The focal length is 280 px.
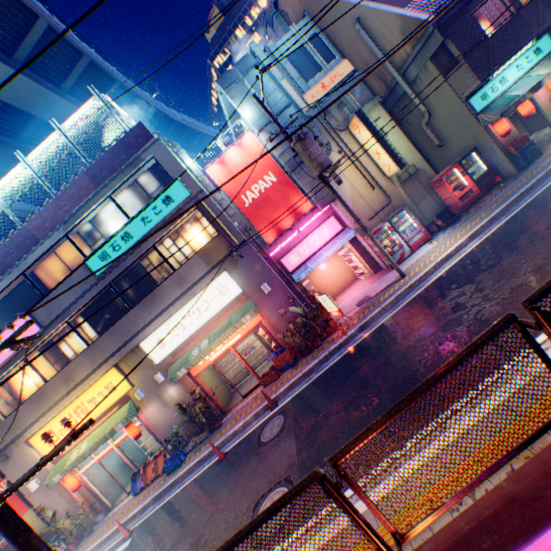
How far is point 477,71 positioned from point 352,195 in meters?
6.66

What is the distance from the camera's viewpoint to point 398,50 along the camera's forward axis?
395 cm

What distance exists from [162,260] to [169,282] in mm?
1328

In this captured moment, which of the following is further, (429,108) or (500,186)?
(429,108)

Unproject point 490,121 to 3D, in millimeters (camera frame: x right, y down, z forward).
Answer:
(9338, -6681, 11977)

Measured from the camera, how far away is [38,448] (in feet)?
43.9

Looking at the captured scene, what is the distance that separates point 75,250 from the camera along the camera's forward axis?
13.3 m

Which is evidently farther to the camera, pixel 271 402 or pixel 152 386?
pixel 152 386

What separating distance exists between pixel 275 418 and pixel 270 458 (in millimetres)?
1820

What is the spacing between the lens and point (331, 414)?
785 centimetres

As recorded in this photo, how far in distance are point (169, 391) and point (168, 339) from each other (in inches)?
102

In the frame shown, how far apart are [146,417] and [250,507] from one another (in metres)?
8.62

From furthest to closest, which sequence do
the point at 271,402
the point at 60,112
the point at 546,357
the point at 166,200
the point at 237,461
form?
1. the point at 60,112
2. the point at 166,200
3. the point at 271,402
4. the point at 237,461
5. the point at 546,357

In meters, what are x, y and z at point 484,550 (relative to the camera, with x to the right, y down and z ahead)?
(1.86, 2.45, 2.45)

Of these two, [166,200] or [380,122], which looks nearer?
[166,200]

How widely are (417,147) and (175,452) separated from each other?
21.2 m

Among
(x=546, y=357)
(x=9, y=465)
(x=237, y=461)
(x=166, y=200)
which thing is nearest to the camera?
(x=546, y=357)

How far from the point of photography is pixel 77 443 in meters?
13.5

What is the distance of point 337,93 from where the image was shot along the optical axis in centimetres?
1367

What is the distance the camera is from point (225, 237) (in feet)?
38.8

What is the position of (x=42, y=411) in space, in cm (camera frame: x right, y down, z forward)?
(-1111, 647, 1314)

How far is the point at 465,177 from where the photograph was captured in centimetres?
1336

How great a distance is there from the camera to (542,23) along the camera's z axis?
1106 centimetres
